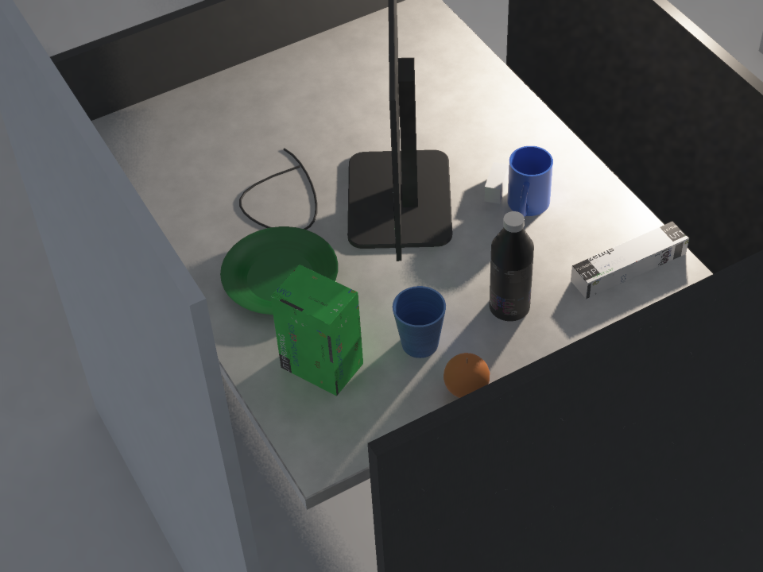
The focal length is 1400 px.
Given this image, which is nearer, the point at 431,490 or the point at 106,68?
the point at 431,490

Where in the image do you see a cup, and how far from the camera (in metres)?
(419,319), 2.128 metres

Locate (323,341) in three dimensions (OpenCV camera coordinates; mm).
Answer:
(-83, 78, 1983)

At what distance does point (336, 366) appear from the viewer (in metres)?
2.024

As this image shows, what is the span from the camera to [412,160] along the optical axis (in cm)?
222.6

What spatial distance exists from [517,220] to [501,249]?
0.053 metres

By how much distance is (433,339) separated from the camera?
2.079 meters

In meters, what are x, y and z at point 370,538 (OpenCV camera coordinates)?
(-0.022, 0.506, 2.811)

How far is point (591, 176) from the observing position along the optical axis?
235.0 centimetres

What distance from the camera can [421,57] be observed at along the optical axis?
8.428 feet

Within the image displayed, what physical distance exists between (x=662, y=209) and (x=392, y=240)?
64.6cm

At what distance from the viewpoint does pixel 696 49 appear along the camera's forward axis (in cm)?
233.5

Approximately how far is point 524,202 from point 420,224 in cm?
17.4

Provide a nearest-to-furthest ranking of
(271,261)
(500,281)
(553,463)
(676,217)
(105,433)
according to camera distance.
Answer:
1. (553,463)
2. (500,281)
3. (271,261)
4. (676,217)
5. (105,433)

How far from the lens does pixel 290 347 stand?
80.68 inches

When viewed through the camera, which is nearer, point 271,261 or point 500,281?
point 500,281

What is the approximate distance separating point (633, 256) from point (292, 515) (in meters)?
1.022

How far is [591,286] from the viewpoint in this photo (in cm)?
215.7
